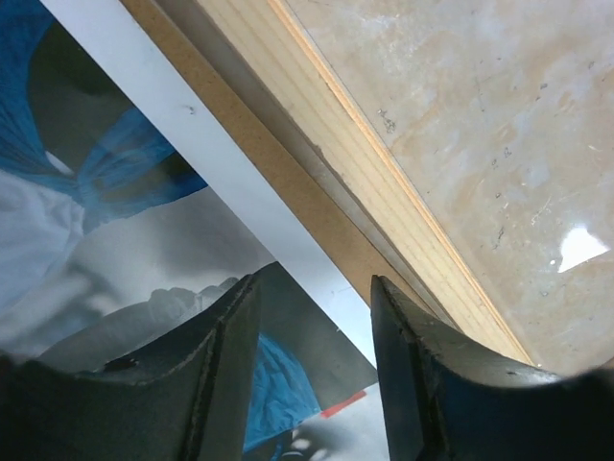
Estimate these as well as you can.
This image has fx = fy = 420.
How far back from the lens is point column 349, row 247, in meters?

0.164 meters

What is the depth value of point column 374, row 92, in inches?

5.7 inches

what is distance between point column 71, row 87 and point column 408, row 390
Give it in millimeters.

119 millimeters

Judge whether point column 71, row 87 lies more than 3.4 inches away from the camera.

Yes

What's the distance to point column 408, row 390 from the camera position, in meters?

0.089 meters

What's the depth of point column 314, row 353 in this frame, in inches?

7.2 inches

